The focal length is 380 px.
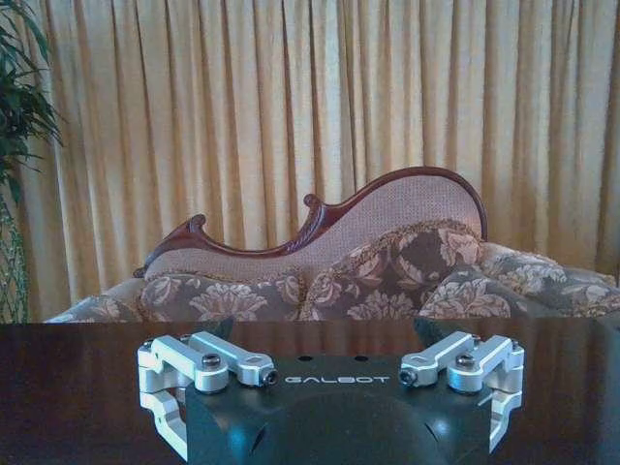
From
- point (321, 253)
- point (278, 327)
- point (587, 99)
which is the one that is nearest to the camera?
point (278, 327)

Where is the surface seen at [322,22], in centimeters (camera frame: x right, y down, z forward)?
(9.4, -122.7, 218.2)

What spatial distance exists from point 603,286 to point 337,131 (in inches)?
61.09

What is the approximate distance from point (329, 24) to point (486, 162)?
1.23 meters

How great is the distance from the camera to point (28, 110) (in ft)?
6.10

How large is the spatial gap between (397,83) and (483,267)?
4.297 ft

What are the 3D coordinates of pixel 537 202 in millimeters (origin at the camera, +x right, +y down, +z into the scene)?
(1383, -186, 2246)

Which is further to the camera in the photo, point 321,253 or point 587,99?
point 587,99

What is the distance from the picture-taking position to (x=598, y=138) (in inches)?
86.97

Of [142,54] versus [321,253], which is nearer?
[321,253]

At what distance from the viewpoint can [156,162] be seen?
2.38m

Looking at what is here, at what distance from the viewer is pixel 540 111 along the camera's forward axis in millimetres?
2188

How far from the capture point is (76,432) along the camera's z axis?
1.288ft

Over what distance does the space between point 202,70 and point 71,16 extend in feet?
2.84

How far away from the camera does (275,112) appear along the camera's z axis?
89.73 inches

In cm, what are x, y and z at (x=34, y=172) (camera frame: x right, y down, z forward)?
(-174.5, -39.4, 241.0)

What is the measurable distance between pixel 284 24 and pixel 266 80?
1.101ft

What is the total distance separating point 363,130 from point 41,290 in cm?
237.5

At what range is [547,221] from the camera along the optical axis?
2.24 metres

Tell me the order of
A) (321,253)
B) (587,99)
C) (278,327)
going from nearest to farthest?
(278,327)
(321,253)
(587,99)

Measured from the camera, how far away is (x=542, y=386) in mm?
451

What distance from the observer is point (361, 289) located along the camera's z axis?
1523mm
